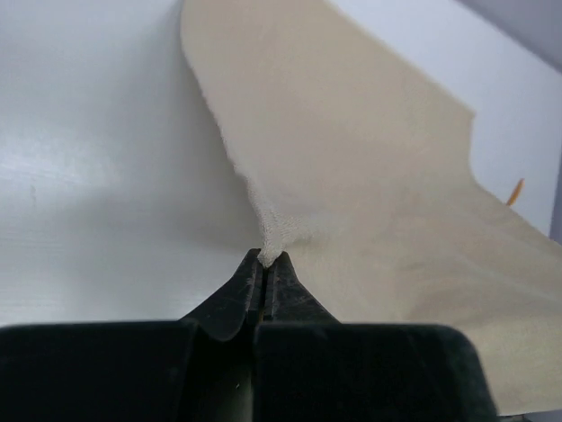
<question>Depth to the point at x=221, y=160, please. Tell me briefly.</question>
<answer>The point at x=221, y=160 is at a depth of 15.3 in.</answer>
<question>In this picture, how far from the camera is the point at x=297, y=142? Tell me briefly.</question>
<answer>From the lens, the point at x=297, y=142 is about 16.5 in away.</answer>
<question>camera to the point at x=275, y=14 distance pls
Tell me briefly.</question>
<answer>In this image, the depth of the point at x=275, y=14 is roughly 15.8 in.</answer>
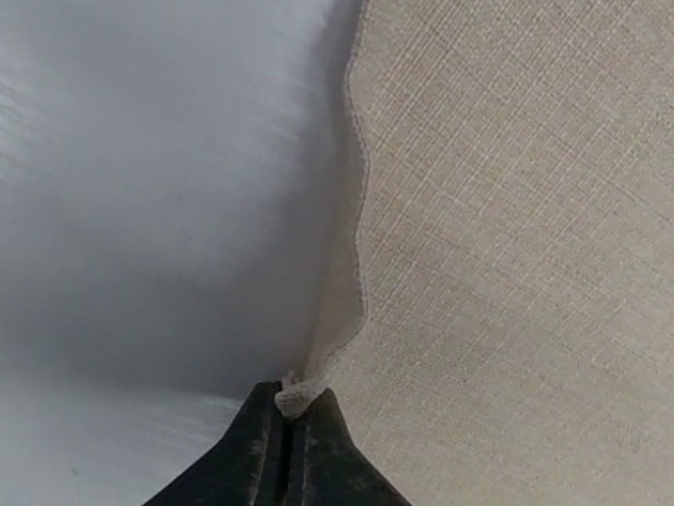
<question>Depth to the point at x=176, y=319, please. Tell me briefly.</question>
<answer>The point at x=176, y=319 is at a depth of 5.4 in.</answer>
<question>In this picture, how far from the camera is the point at x=556, y=338? Tell me briefly.</question>
<answer>From the lens, the point at x=556, y=338 is about 6.4 in away.</answer>
<question>camera to the point at x=644, y=340 distance pls
Tell me briefly.</question>
<answer>In this image, the depth of the point at x=644, y=340 is roughly 6.7 in.</answer>
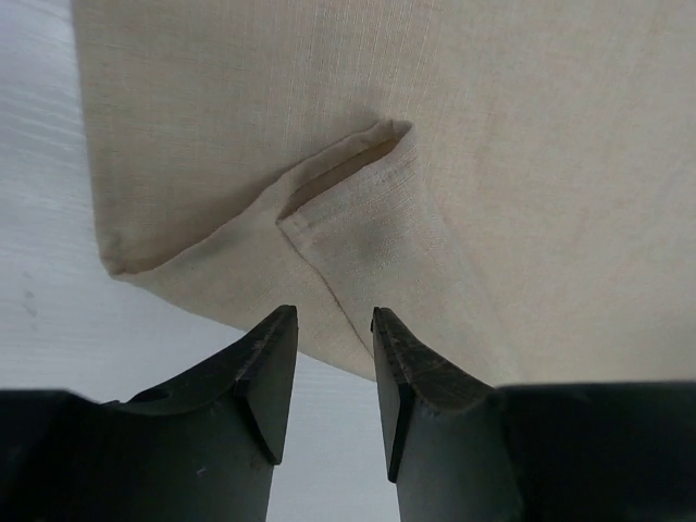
<question>Depth to the point at x=298, y=44, please. Tell me briefly.</question>
<answer>The point at x=298, y=44 is at a depth of 6.3 in.</answer>
<question>In this picture, how far from the camera is the point at x=562, y=74? Tell me briefly.</question>
<answer>From the lens, the point at x=562, y=74 is about 7.9 in away.</answer>
<question>camera to the point at x=203, y=351 distance pls
Tell me briefly.</question>
<answer>In this image, the depth of the point at x=203, y=351 is roughly 8.0 in.</answer>
